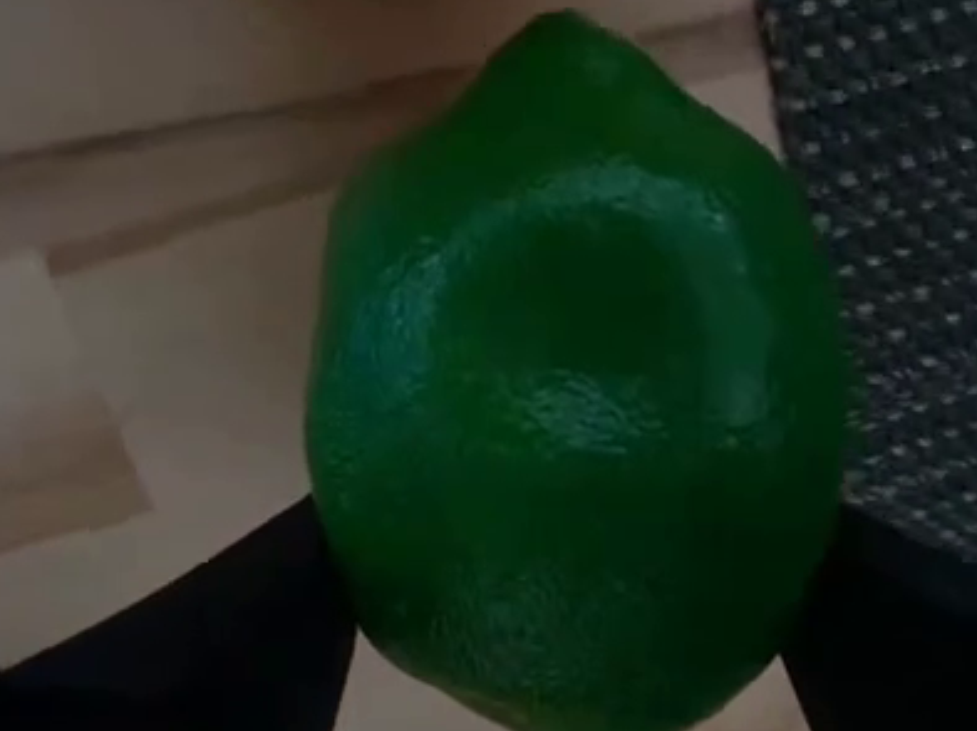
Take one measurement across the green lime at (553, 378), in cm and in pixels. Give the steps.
True span: about 5.3 cm
Edge pixels: (317, 348), (845, 416)
Apparent span = sqrt((845 - 317)^2 + (416 - 348)^2) = 532 px
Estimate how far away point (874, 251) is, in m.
0.134
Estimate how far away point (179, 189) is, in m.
0.119
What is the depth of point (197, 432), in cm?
12.8
